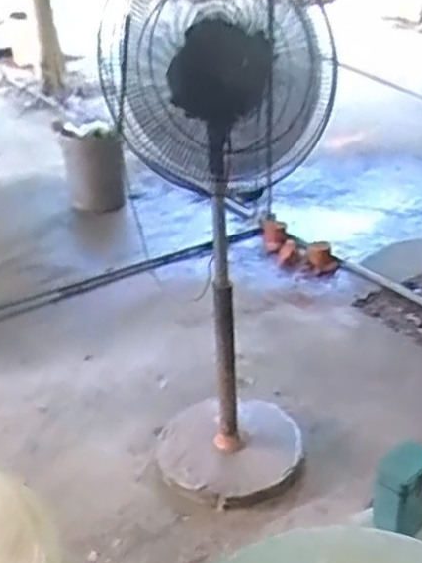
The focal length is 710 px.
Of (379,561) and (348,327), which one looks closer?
(379,561)

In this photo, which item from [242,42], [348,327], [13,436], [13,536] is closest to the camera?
[13,536]

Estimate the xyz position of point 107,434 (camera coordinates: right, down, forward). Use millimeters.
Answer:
(-313, 463, 2118)

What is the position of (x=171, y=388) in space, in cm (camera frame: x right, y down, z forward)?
(-13.3, 36.0, 236.3)

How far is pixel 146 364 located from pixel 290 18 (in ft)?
4.466

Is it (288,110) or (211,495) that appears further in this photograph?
(211,495)

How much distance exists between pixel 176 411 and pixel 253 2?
1.289 meters

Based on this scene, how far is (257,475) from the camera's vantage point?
1971 mm

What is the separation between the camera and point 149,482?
204.0 centimetres

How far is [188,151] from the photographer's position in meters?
1.510

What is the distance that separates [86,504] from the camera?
1.957 metres

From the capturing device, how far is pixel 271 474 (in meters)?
1.979

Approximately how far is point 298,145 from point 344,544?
1.074 metres

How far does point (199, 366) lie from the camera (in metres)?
2.428

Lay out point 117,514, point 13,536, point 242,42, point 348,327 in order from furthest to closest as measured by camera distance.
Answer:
1. point 348,327
2. point 117,514
3. point 242,42
4. point 13,536

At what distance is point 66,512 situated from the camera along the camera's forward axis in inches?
75.78

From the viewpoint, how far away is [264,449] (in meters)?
2.035

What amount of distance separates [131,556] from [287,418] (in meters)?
0.640

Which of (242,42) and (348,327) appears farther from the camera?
(348,327)

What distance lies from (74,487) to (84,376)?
57.3 cm

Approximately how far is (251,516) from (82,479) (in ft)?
1.667

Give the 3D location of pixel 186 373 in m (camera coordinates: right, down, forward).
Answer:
(-0.085, 0.318, 2.423)

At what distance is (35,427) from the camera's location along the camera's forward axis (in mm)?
2099
